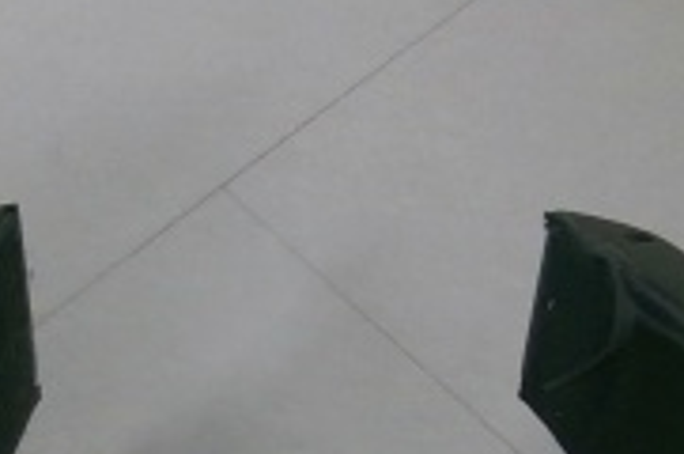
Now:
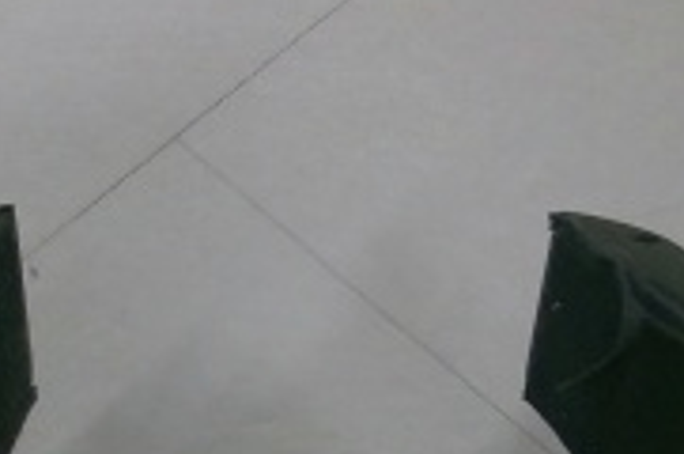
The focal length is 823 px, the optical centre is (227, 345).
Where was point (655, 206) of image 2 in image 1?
hidden
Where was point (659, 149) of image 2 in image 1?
[663, 215]
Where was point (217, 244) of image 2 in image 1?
[257, 285]
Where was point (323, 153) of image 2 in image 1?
[356, 206]
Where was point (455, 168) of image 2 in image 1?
[476, 224]
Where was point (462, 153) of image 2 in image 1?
[483, 211]
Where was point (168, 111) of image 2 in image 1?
[215, 162]
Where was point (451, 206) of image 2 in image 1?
[472, 259]
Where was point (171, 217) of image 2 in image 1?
[217, 259]
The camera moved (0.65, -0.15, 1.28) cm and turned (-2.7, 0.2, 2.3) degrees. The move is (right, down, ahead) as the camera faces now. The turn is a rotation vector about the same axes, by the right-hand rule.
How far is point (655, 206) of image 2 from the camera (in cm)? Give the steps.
Same point in image 1: hidden, so can't triangulate
Depth: about 14.5 cm
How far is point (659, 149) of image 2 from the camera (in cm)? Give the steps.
Same point in image 1: (663, 215)
Lens distortion: small
With the camera's turn undone = (663, 215) rotated by (2.7, -0.2, -2.3) degrees = (657, 158)
Disparity in y = 158 - 149 = 9 px, too small to triangulate
Depth: about 14.9 cm
